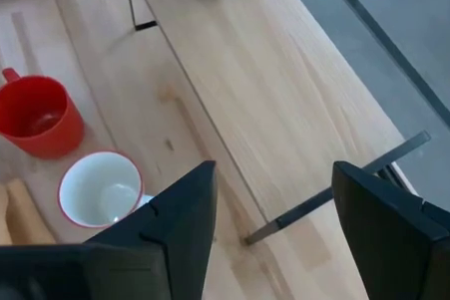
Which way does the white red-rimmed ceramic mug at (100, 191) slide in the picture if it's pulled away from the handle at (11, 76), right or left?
Right

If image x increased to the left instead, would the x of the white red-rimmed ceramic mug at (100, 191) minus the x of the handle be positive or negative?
Negative

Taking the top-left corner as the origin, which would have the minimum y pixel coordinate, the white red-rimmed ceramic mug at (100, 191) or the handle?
The handle

